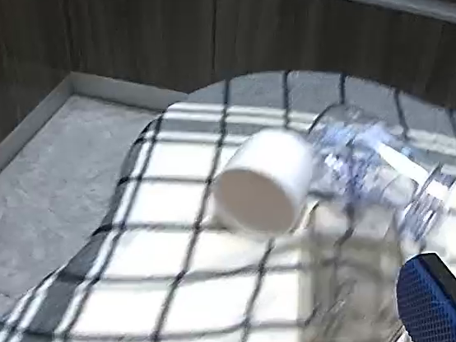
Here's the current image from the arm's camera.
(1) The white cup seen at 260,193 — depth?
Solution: 35.6 cm.
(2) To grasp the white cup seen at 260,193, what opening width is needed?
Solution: 6.3 cm.
